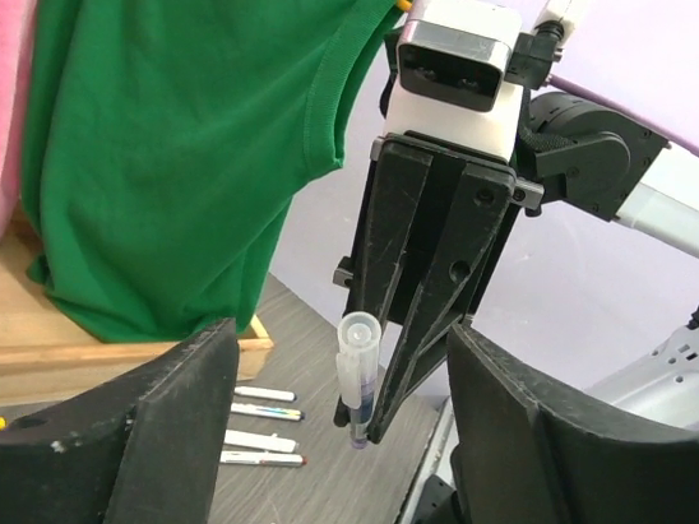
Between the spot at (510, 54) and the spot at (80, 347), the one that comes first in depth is the spot at (510, 54).
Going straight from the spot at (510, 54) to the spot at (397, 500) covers 49.7 cm.
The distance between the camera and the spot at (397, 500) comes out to 54.5 cm.
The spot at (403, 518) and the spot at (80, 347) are 36.5 cm apart.
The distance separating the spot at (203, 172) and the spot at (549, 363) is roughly 56.5 cm.
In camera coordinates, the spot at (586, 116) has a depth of 27.7 cm.
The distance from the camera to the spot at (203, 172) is 42.0 cm.
